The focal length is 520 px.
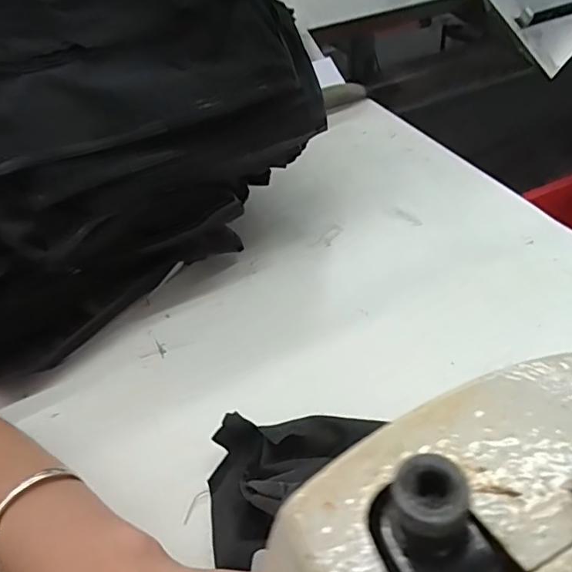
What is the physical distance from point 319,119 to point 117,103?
17.2cm

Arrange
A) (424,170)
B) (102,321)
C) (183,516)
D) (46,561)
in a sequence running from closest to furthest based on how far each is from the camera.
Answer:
(46,561) → (183,516) → (102,321) → (424,170)

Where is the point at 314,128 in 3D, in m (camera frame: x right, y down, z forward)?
(0.026, -0.139, 0.468)

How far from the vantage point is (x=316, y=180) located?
1.860ft

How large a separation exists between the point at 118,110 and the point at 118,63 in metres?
0.053

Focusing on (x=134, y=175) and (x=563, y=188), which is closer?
(x=134, y=175)

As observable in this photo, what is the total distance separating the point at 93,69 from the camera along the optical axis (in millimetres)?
412

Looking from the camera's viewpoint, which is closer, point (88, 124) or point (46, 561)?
point (46, 561)

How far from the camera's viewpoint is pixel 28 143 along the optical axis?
370 mm

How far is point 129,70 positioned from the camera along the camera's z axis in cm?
41.2

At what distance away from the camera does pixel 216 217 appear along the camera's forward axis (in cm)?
42.0

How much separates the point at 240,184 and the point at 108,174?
0.118 m

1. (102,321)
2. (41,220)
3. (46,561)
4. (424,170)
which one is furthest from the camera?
(424,170)

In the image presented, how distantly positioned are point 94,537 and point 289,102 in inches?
13.29

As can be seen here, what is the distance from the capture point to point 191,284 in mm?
452

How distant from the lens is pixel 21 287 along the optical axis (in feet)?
1.263

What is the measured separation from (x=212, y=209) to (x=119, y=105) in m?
0.099

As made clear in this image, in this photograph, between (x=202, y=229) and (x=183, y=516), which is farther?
(x=202, y=229)

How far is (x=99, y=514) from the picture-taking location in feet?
0.835

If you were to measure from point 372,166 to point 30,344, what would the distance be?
0.397 m

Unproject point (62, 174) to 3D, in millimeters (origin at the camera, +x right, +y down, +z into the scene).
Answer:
(-152, -75, 365)

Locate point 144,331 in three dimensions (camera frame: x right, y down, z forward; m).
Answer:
(-0.113, 0.038, 0.420)

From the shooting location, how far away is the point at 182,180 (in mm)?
412
